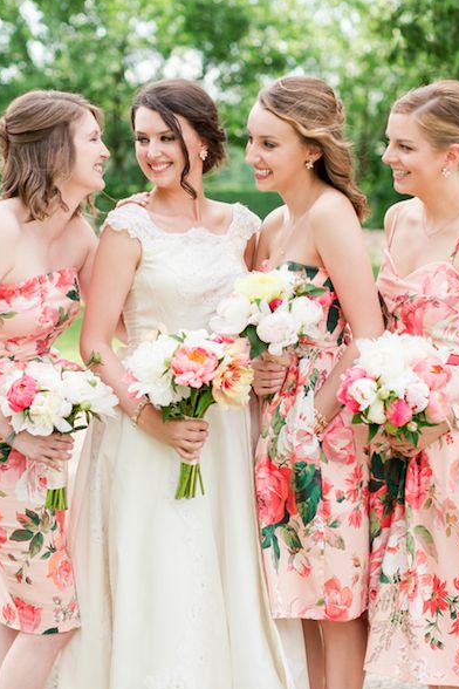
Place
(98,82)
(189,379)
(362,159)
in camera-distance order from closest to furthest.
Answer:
(189,379), (362,159), (98,82)

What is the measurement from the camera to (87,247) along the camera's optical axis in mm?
4039

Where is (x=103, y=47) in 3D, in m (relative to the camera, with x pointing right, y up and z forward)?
(-2.75, 6.49, 25.24)

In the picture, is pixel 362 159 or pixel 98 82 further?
pixel 98 82

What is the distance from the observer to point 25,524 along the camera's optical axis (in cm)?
375

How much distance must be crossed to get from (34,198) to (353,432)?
1320 mm

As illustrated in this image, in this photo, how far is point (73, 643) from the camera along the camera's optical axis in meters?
3.96

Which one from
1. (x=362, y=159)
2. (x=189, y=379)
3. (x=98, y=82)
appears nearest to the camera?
(x=189, y=379)

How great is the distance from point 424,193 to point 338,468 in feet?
3.16

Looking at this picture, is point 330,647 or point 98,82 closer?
point 330,647

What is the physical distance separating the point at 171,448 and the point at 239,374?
482mm

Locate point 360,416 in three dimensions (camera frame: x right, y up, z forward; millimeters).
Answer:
(402, -222, 3503)

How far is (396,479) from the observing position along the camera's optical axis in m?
3.82

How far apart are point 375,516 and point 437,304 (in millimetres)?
761

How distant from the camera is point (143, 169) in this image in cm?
406

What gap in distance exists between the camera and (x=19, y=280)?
12.2ft

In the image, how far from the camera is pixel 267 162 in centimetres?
390

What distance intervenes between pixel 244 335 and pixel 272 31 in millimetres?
24329

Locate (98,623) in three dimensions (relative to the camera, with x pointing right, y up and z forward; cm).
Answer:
(-46, -98, 395)

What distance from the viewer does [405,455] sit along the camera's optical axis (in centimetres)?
373

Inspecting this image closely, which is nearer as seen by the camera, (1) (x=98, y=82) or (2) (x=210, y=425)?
(2) (x=210, y=425)

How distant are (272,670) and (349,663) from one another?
0.29m

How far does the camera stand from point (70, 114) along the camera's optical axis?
378 centimetres
